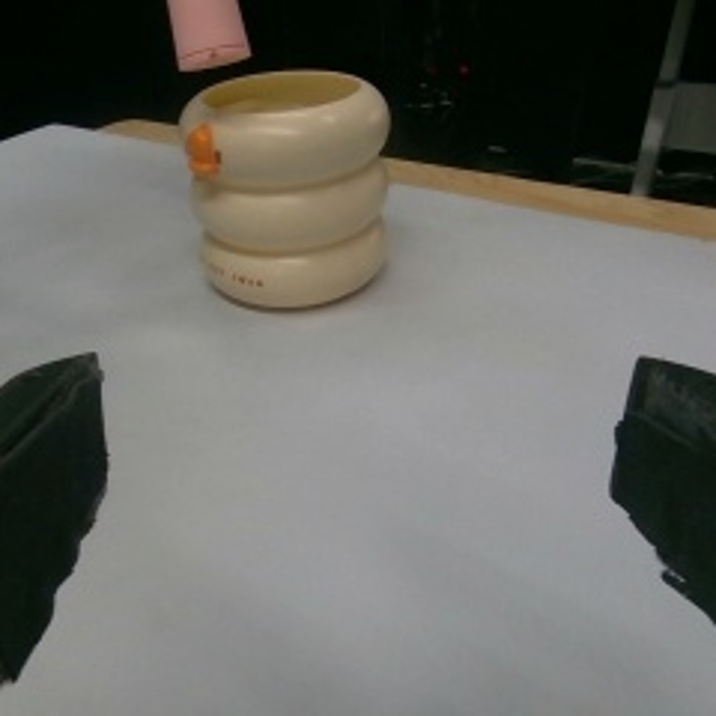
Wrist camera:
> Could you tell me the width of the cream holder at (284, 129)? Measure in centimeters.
9.3 centimeters
